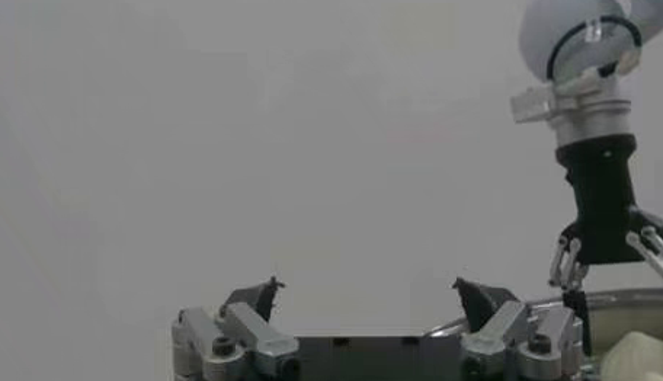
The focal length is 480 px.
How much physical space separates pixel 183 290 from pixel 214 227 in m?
0.094

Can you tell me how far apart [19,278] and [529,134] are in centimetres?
76.2

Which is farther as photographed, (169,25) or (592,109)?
(169,25)

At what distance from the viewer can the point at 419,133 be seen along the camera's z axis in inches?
28.32

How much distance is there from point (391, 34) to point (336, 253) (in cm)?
34.0

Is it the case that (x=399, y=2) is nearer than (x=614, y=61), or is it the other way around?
(x=614, y=61)

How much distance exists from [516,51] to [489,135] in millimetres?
147

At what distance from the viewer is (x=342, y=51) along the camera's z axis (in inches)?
27.80

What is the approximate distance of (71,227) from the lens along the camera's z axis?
64.5 cm

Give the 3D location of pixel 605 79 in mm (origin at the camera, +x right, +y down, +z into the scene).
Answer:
(214, -86, 363)

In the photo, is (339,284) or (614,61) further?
(339,284)

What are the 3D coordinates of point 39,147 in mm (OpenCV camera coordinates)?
(-388, -57, 642)

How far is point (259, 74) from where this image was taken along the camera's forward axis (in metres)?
0.686

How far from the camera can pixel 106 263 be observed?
650 mm

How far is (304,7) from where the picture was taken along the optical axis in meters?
0.700

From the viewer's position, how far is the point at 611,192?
1.293 feet

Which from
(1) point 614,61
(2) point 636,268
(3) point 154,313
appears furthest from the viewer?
(2) point 636,268

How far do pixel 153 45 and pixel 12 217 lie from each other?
0.964 ft

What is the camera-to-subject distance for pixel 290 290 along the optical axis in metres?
0.679

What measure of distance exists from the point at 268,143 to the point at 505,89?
382 mm

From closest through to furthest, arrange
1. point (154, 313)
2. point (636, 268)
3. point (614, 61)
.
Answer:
1. point (614, 61)
2. point (154, 313)
3. point (636, 268)

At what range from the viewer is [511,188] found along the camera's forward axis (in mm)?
736

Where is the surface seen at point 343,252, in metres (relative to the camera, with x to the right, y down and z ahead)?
(0.018, 0.089, 0.692)
